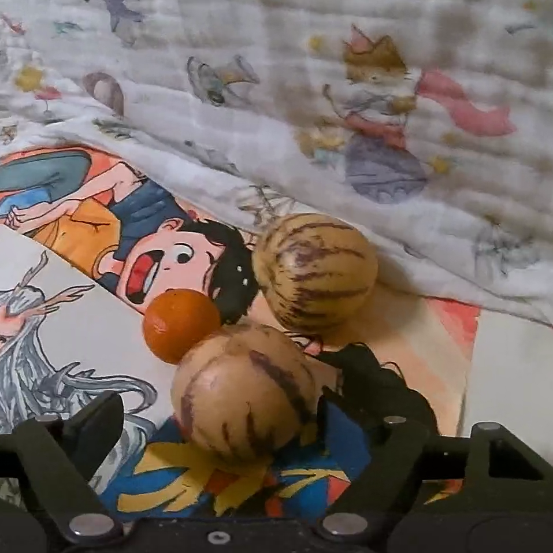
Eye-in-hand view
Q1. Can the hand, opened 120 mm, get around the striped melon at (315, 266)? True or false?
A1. true

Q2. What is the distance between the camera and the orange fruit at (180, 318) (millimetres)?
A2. 181

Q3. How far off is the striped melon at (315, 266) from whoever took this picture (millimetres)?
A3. 166

